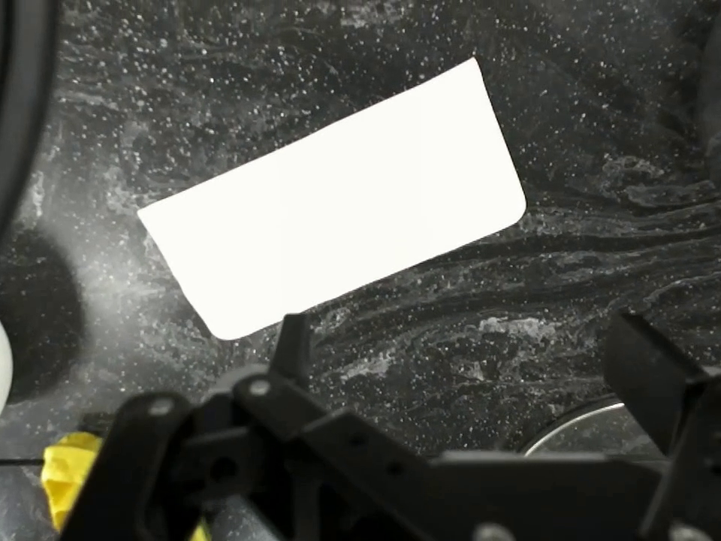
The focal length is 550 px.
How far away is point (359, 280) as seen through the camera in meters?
0.282

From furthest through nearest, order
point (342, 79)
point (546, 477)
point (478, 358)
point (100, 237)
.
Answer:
point (478, 358) → point (100, 237) → point (342, 79) → point (546, 477)

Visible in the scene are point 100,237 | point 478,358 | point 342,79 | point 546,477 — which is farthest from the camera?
point 478,358

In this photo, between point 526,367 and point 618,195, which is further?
point 526,367

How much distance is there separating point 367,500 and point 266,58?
8.45 inches

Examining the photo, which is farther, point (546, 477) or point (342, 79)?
point (342, 79)

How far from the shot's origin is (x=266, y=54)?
0.246 m

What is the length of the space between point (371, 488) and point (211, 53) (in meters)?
0.221

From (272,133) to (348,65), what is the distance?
47 millimetres

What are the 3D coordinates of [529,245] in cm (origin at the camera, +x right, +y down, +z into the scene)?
(8.3, -1.2, 27.4)

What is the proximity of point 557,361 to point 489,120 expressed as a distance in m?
0.134

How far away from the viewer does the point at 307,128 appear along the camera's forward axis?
25.6 centimetres

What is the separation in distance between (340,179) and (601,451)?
0.213 meters

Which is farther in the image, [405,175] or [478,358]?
[478,358]

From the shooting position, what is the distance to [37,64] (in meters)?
0.248

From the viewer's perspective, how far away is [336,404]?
307 mm

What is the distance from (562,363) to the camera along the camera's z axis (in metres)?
0.297

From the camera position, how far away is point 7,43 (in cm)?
24.5

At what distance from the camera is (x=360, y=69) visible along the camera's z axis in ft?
0.812

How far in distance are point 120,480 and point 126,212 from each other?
209 mm

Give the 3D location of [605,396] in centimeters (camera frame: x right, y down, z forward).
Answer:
(13.5, 6.9, 30.5)

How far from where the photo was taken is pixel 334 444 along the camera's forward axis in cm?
9.0

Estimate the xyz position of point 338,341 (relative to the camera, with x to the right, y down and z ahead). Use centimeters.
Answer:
(-1.2, 3.8, 29.3)
